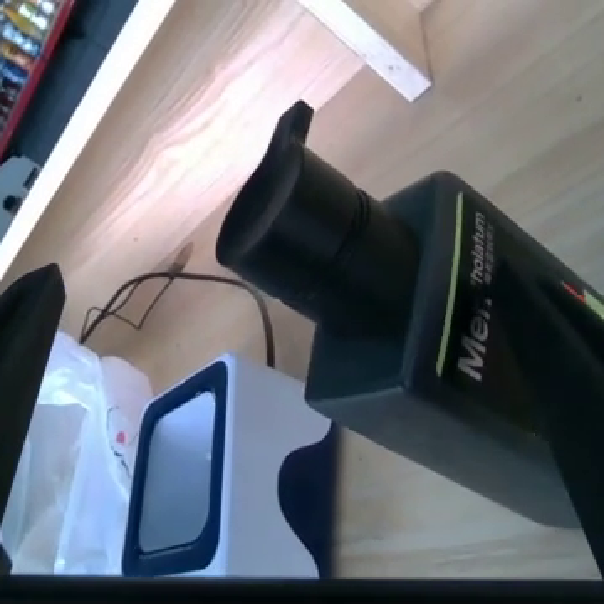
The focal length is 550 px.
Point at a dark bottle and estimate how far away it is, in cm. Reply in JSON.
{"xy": [385, 267], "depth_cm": 11.5}
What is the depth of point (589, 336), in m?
0.091
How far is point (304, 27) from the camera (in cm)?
42.8
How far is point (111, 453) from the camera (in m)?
0.409
